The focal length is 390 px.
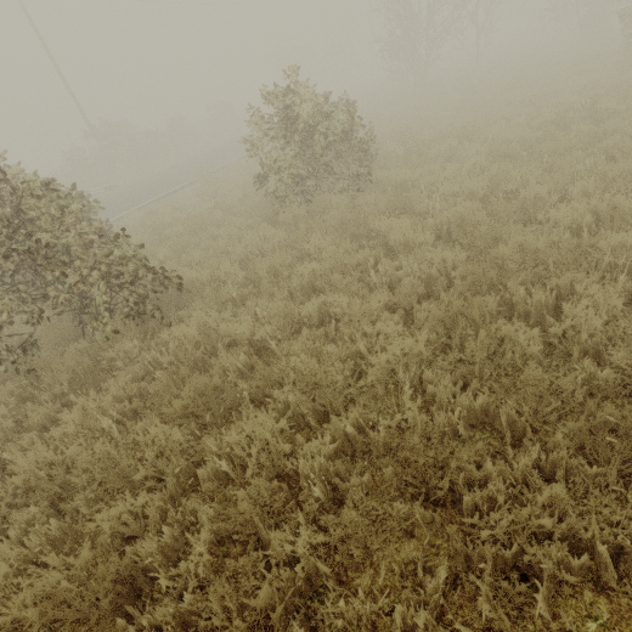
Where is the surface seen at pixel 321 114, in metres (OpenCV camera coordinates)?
(0.14, -4.53, 8.81)

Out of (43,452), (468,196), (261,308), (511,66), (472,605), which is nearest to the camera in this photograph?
(472,605)

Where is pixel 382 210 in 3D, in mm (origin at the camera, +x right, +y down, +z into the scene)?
(1260, -1975, 7272)

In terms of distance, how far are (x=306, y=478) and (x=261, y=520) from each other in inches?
18.8

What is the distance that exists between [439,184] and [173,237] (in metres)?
5.95

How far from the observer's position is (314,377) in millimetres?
3779

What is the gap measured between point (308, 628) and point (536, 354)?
2818 millimetres

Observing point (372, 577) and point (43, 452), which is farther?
point (43, 452)

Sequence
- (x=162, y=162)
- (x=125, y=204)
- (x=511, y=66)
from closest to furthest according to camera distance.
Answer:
(x=125, y=204) < (x=511, y=66) < (x=162, y=162)

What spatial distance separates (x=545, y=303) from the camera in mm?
4111

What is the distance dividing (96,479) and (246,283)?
3929 mm

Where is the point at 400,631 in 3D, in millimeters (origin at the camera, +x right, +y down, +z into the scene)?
(455, 1684, 2039)

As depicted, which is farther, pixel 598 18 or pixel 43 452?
pixel 598 18

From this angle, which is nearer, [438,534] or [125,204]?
[438,534]

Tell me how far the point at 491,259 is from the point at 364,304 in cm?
178

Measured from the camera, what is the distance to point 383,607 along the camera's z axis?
2498 mm

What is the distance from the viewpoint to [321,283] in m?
6.11

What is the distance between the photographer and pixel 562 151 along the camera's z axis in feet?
24.9

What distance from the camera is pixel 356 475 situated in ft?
10.6

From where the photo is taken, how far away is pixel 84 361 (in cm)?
521

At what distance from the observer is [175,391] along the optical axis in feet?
12.9

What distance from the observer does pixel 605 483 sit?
2.47 metres

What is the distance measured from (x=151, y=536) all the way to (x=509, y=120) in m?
13.7
